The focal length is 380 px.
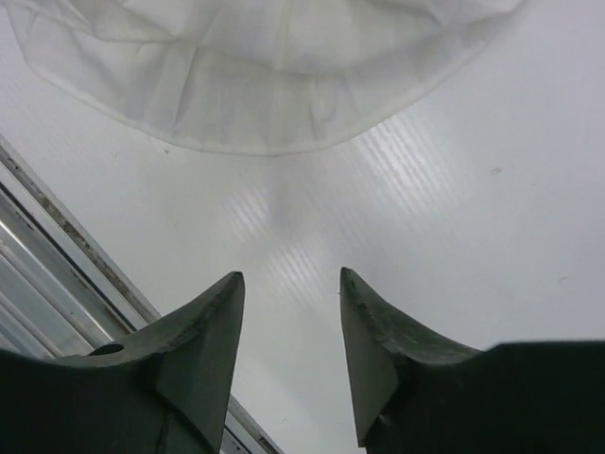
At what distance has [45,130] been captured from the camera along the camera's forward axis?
0.23 metres

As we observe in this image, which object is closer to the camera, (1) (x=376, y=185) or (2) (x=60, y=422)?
(2) (x=60, y=422)

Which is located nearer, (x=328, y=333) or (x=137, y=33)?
(x=137, y=33)

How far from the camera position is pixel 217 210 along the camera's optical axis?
23.8 cm

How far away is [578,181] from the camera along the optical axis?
8.90 inches

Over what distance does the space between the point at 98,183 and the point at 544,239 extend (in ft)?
0.94

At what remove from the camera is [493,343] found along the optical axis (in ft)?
0.86

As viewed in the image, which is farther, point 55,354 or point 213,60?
point 55,354

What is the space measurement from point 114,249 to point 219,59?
140 mm

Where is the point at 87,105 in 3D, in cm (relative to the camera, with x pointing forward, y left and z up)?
(22.1, 13.0, 7.4)

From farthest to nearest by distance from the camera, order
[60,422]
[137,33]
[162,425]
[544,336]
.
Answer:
[544,336]
[137,33]
[162,425]
[60,422]

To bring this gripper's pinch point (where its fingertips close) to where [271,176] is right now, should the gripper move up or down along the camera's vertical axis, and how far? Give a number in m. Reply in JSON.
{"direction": "up", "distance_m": 0.052}

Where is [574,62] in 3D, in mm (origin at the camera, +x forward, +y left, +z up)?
(207, -151, 94)

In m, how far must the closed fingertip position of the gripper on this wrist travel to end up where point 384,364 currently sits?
0.08

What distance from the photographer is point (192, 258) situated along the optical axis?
24.9 cm

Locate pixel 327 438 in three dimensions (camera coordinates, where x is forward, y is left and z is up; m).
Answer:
(0.290, -0.018, -0.163)

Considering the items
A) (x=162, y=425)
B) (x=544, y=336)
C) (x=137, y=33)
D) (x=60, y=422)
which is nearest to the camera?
(x=60, y=422)

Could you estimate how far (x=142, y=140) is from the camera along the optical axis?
0.23m

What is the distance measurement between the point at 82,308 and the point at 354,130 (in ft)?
0.73

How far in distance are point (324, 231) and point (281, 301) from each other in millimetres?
58

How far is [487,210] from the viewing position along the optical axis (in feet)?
0.76

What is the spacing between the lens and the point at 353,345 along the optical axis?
111 mm

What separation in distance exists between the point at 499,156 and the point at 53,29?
10.59 inches

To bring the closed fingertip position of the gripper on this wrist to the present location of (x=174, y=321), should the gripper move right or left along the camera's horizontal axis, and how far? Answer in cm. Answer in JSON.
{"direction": "left", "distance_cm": 2.7}

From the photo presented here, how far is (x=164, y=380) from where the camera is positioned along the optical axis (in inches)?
2.59

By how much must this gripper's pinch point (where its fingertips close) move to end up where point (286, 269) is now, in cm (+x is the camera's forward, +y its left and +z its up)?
(9.9, 0.6, -0.7)

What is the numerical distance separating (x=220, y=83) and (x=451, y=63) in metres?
0.13
